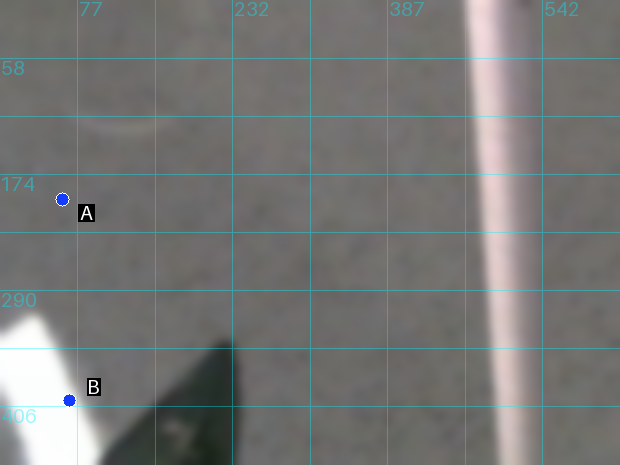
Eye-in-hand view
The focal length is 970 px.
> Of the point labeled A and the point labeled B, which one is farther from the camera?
the point labeled A
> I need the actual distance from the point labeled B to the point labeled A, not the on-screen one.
0.131 metres
